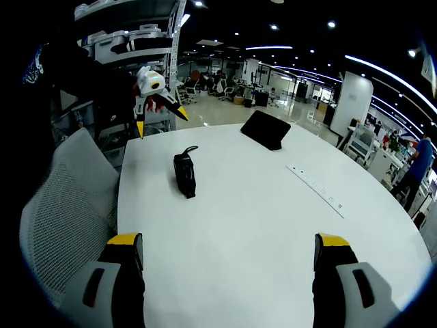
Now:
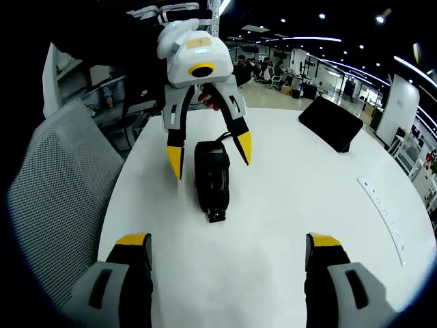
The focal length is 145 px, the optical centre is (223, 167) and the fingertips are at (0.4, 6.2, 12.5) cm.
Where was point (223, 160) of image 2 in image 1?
[190, 163]
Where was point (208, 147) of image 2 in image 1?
[180, 156]
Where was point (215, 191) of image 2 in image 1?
[188, 180]
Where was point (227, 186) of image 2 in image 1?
[194, 177]
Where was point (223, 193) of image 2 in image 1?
[192, 181]
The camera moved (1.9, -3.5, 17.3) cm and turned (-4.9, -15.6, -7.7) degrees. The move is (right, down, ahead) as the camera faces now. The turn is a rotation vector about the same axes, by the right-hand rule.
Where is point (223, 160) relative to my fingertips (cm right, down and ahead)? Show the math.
Match in image 1: (190, 163)
Lens distortion: too large to triangulate
Depth by eye ≈ 18.0 cm
Right of the camera = (x - centre x) * depth / focal length = (223 - 223) * 18.0 / 145 = 0.0 cm
Down from the camera = (y - centre y) * depth / focal length = (160 - 167) * 18.0 / 145 = -0.9 cm
From the fingertips = (right, down, depth) - fingertips = (0.0, -0.9, 18.0) - (0.4, 6.2, 12.5) = (-0.4, -7.1, 5.5) cm
Between the fingers? no
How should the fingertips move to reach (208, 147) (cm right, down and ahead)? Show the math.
Match in image 1: (180, 156)
Lens distortion: too large to triangulate
Depth by eye ≈ 18.9 cm
Right of the camera = (x - centre x) * depth / focal length = (208 - 223) * 18.9 / 145 = -2.0 cm
Down from the camera = (y - centre y) * depth / focal length = (147 - 167) * 18.9 / 145 = -2.6 cm
From the fingertips = (right, down, depth) - fingertips = (-2.0, -2.6, 18.9) - (0.4, 6.2, 12.5) = (-2.4, -8.8, 6.4) cm
Between the fingers? no
